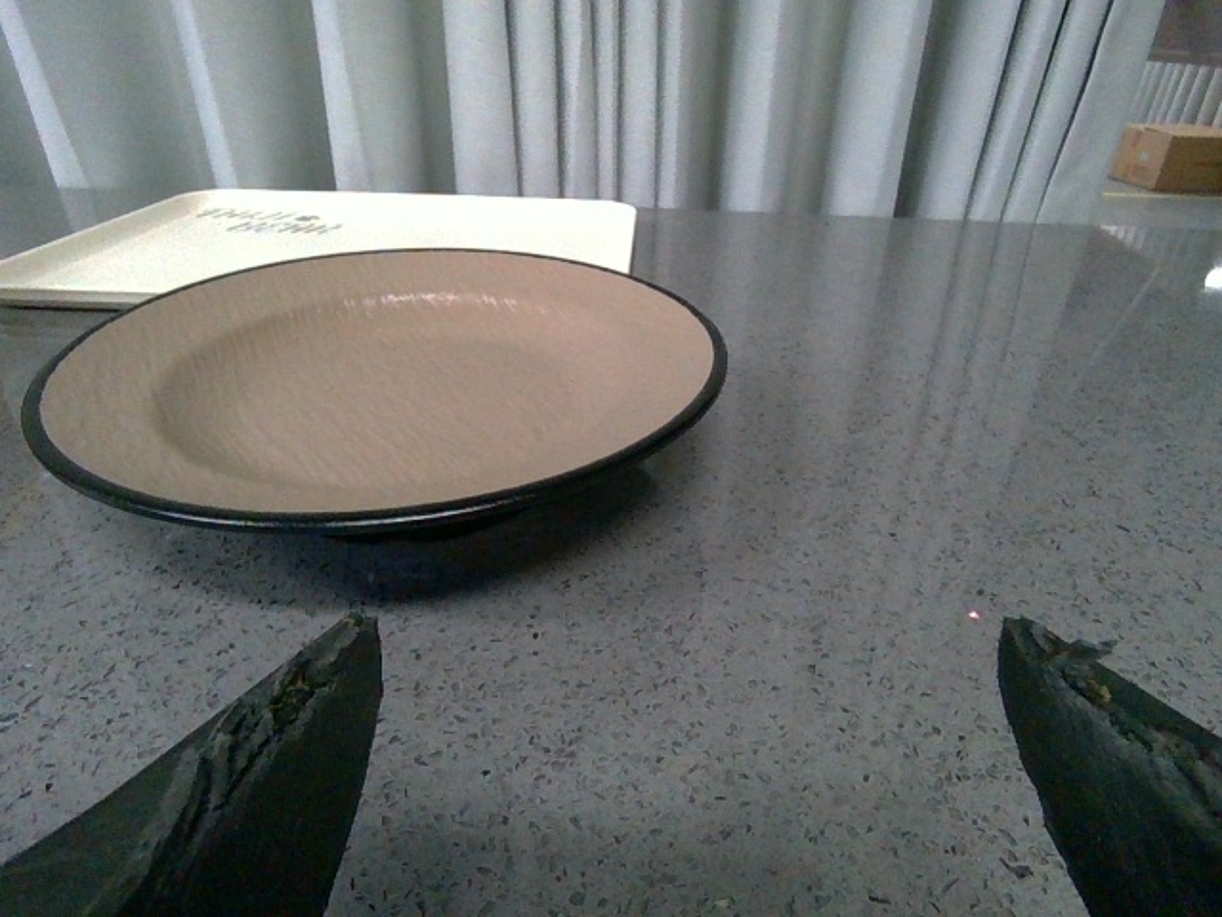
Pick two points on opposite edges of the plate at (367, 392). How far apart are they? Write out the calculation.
Actual size ~ 20.3 cm
Opposite edges: (23, 418), (723, 366)
Apparent size = sqrt((723 - 23)**2 + (418 - 366)**2) = 702 px
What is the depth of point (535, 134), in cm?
66.0
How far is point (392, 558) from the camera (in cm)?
23.4
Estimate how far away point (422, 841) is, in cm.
15.5
